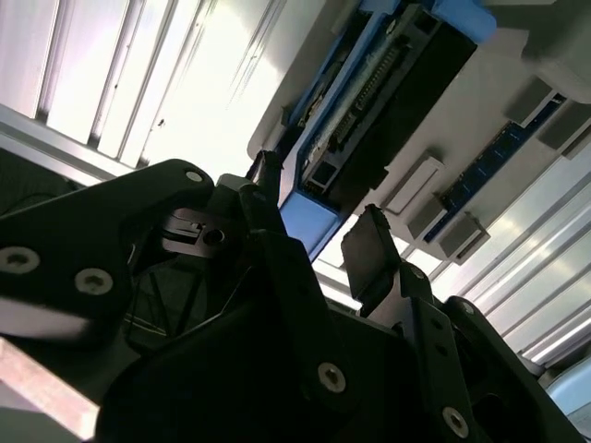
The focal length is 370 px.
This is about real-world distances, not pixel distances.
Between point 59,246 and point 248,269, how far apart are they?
41 mm

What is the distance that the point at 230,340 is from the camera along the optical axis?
71 mm

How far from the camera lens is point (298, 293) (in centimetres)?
7.8

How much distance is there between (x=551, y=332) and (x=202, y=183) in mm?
436

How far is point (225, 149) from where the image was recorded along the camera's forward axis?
289 mm

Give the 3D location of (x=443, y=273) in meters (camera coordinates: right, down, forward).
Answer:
(0.144, 0.052, 0.351)

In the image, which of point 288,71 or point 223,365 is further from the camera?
point 288,71

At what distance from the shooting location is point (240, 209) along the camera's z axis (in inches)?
4.20

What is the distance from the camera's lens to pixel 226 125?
0.279m

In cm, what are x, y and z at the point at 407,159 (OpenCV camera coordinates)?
(8.7, -4.7, 28.1)

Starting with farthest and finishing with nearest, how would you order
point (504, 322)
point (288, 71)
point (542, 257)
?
1. point (504, 322)
2. point (542, 257)
3. point (288, 71)

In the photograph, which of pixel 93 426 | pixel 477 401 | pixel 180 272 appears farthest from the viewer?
pixel 180 272

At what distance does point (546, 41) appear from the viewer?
0.119m

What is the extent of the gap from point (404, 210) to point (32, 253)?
270 mm

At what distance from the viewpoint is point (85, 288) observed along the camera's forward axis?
61mm

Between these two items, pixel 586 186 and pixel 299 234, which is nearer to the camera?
pixel 299 234

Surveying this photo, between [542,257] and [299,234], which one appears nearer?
[299,234]

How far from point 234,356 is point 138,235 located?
0.117ft

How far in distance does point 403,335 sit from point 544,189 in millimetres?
283

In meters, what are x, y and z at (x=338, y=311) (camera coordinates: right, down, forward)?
(0.011, 0.022, 0.089)

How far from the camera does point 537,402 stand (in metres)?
0.086

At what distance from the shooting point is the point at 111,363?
61mm

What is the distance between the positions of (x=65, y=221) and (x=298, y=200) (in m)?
0.077
